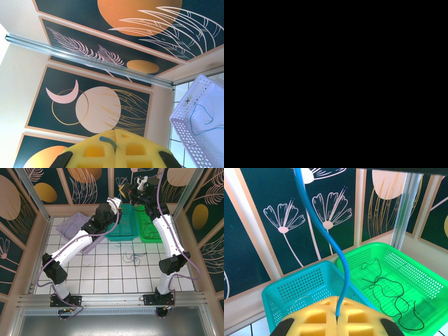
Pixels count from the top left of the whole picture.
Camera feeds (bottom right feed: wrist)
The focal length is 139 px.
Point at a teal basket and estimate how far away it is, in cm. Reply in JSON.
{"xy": [294, 285], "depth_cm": 50.0}
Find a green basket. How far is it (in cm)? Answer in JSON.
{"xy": [423, 273], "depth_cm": 49.7}
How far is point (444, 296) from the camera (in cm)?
44.2
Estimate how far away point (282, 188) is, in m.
0.35
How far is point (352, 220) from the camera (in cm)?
52.5
